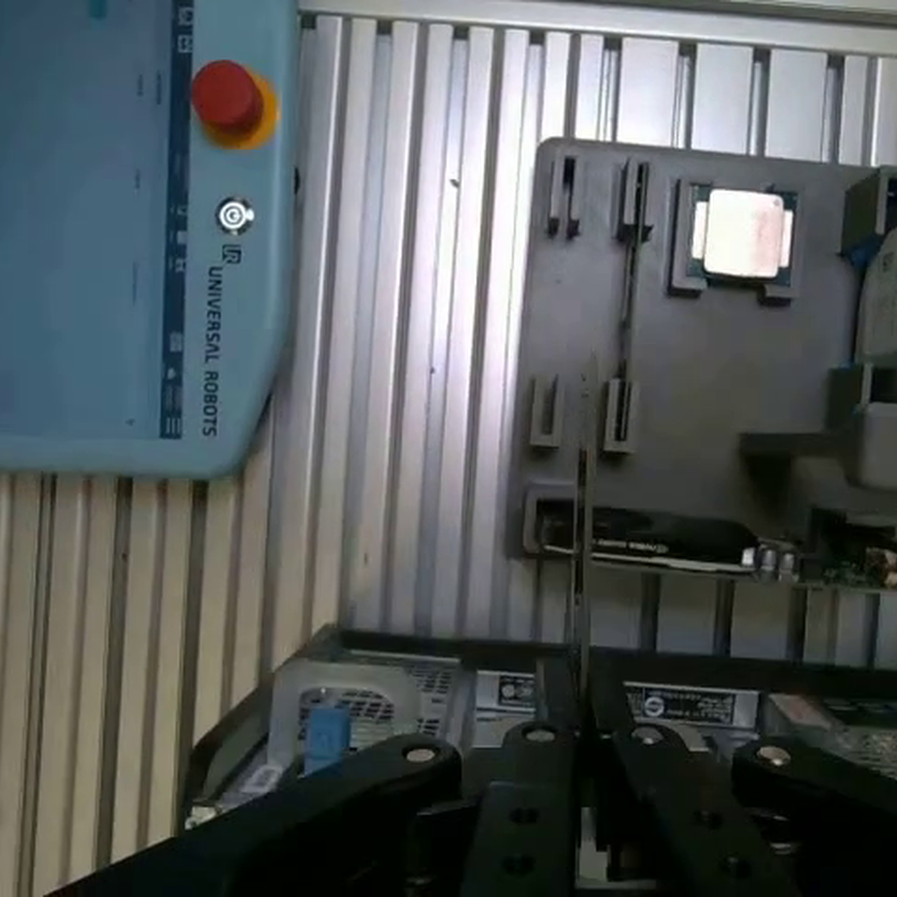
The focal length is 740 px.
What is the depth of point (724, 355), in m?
0.38
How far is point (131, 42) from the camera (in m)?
0.34
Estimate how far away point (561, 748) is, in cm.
10.6
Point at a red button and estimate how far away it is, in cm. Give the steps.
Pixel: (228, 101)
Edges: (191, 97), (262, 97)
Size in the image = 262 - 191 = 71 px
Physical size ~ 3.0 cm
Distance from the camera = focal length * physical size / size in the image = 740 * 3.0 / 71 = 31.3 cm
